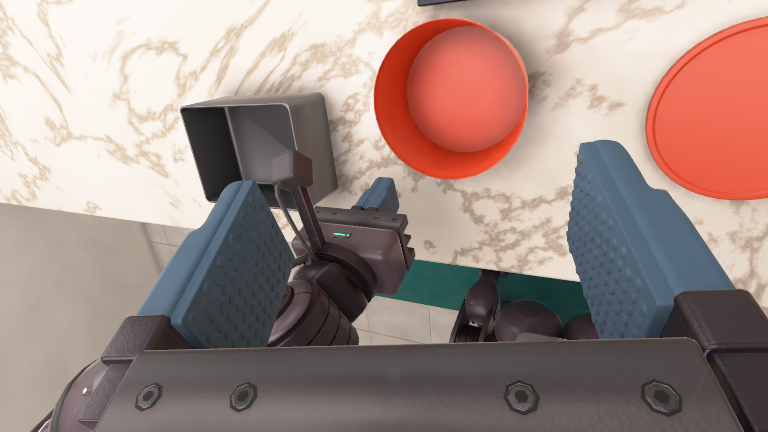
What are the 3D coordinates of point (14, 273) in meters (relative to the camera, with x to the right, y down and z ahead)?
(-1.587, 0.247, 1.749)

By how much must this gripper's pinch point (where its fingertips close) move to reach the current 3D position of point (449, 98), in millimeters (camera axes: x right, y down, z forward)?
(61, -124, 307)

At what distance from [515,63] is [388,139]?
144 mm

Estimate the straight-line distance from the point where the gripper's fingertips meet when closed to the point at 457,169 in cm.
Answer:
29.6

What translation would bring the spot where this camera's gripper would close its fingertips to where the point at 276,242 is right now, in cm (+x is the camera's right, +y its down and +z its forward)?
(-4.6, 1.1, 0.7)

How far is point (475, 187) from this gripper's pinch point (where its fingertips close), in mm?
353

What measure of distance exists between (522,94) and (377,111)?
0.479ft

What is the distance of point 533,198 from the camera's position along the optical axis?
44.7 centimetres

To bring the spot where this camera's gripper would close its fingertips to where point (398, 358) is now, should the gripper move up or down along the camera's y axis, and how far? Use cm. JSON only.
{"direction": "down", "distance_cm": 2.5}

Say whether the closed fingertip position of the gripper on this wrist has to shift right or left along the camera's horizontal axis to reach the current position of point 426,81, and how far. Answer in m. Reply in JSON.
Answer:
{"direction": "right", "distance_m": 0.036}

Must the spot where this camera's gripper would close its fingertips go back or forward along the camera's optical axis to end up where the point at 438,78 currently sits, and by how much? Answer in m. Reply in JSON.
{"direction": "forward", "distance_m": 0.303}

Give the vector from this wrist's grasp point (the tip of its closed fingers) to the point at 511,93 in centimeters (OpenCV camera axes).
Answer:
(11.9, -12.1, 28.0)

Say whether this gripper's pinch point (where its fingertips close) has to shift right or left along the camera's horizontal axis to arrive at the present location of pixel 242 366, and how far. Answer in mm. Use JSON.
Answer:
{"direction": "left", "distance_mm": 34}

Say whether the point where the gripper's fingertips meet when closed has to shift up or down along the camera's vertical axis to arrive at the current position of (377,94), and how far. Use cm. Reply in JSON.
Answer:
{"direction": "up", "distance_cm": 11.8}

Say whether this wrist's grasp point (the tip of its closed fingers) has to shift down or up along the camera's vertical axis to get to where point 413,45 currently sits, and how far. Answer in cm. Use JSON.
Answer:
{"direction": "up", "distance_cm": 16.7}

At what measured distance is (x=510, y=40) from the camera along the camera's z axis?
0.393m

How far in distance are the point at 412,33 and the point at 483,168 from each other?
0.459ft

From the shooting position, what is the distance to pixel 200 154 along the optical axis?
0.540 metres

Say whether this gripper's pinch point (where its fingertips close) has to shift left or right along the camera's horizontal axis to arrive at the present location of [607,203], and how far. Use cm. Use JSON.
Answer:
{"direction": "right", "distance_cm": 4.1}

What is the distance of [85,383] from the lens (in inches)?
11.51
